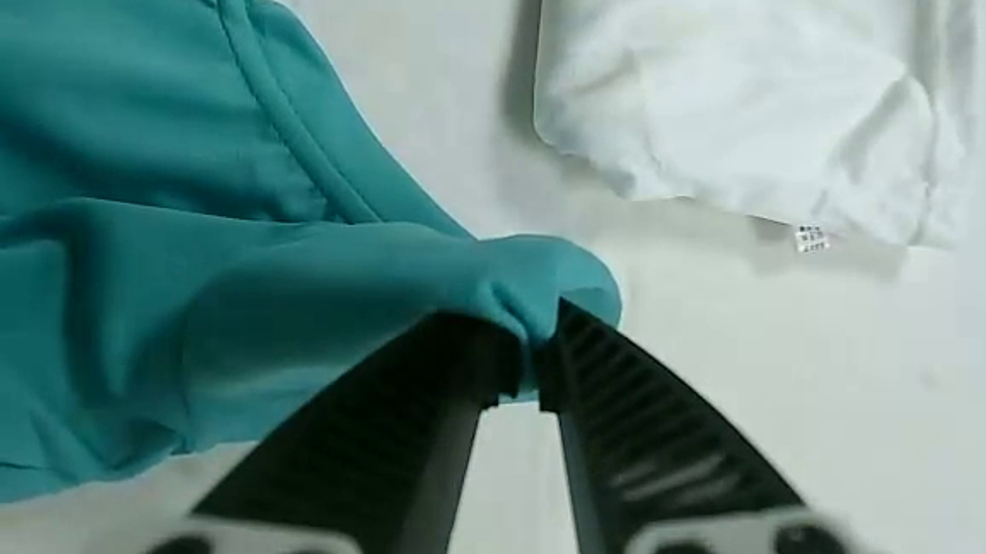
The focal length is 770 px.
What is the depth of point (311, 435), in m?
0.097
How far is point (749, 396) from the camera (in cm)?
25.1
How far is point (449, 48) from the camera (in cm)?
25.2
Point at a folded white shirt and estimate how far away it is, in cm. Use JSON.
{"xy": [751, 80], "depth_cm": 25.2}
